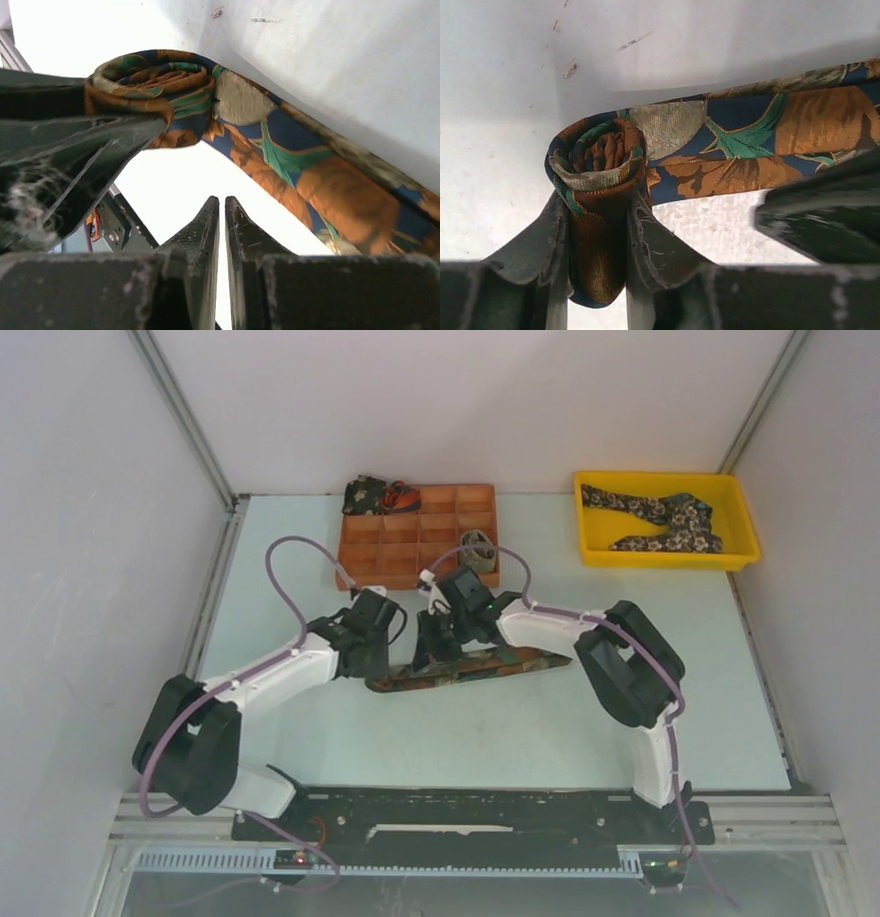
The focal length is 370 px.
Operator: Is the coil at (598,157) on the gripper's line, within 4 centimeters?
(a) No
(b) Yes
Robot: (b)
